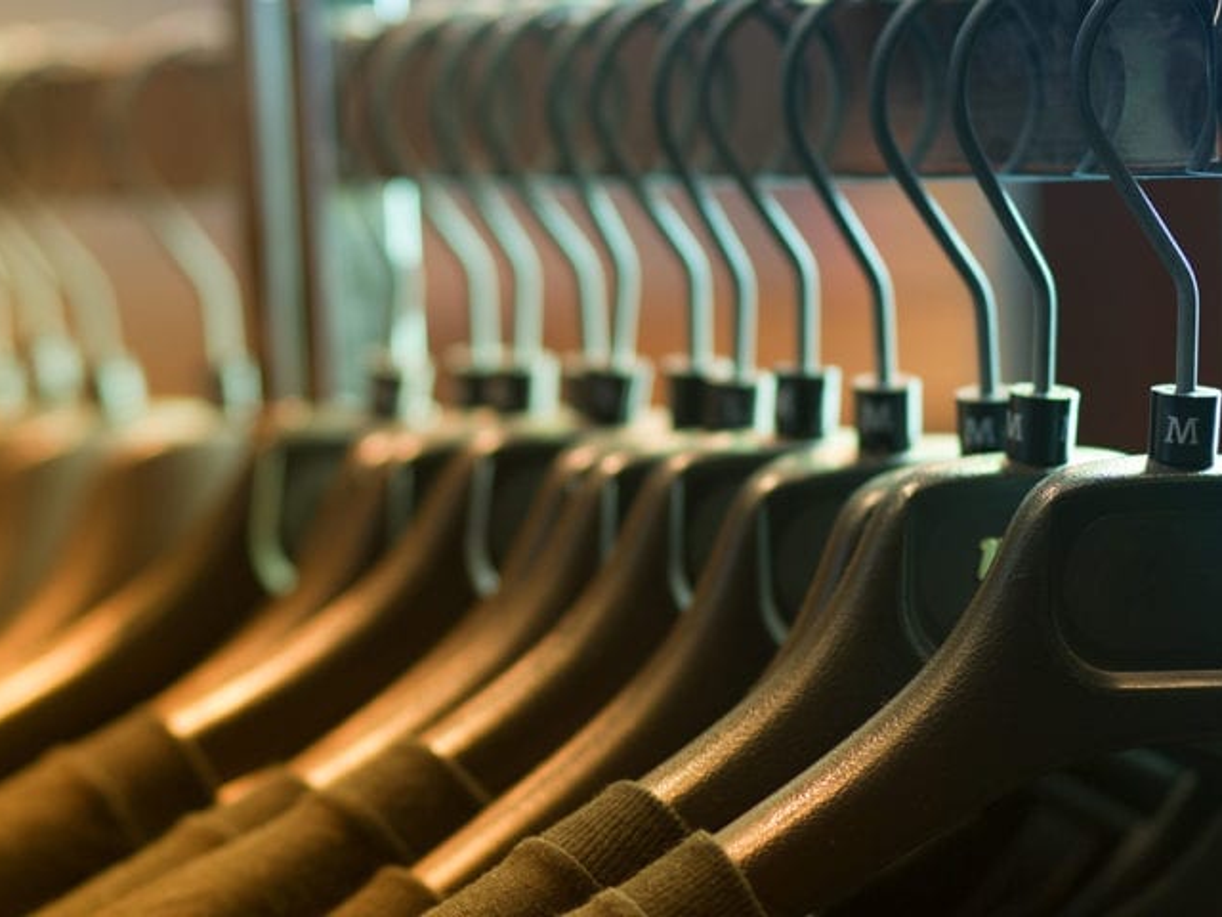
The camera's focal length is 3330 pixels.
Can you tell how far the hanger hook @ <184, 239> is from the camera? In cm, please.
~84.8 cm
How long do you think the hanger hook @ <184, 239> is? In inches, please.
~3.3 in
